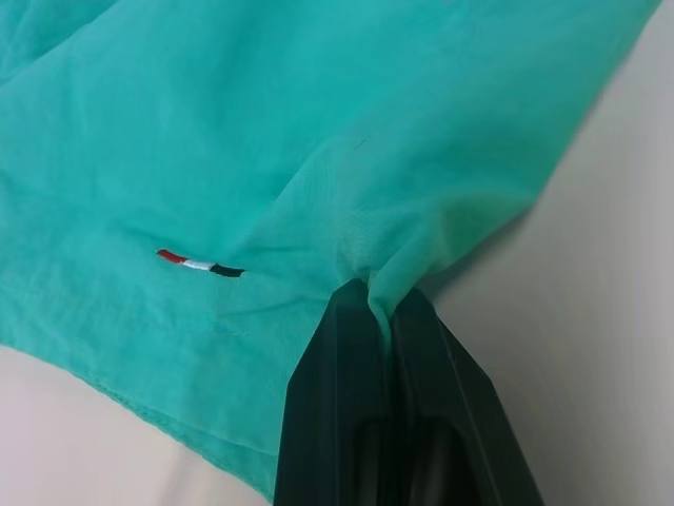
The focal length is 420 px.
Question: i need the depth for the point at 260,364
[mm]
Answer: Estimated at 109 millimeters.

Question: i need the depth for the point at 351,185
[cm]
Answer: Depth: 9.4 centimeters.

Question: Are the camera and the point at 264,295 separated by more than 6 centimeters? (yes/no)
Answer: yes

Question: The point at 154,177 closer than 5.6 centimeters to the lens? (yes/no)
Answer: no

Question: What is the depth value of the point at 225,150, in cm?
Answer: I'd estimate 12.4 centimeters.

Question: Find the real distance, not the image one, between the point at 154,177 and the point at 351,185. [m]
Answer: approx 0.077 meters

